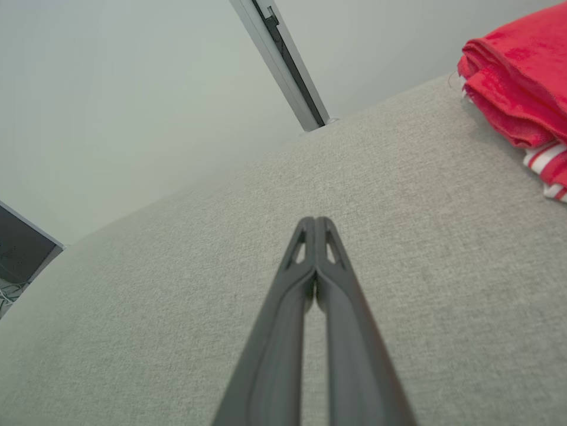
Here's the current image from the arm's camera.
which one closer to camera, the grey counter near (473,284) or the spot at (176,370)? The grey counter near (473,284).
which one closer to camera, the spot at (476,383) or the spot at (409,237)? The spot at (476,383).
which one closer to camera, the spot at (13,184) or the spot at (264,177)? The spot at (264,177).
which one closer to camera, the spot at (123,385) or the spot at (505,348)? The spot at (505,348).
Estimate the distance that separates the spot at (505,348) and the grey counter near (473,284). 3 cm.
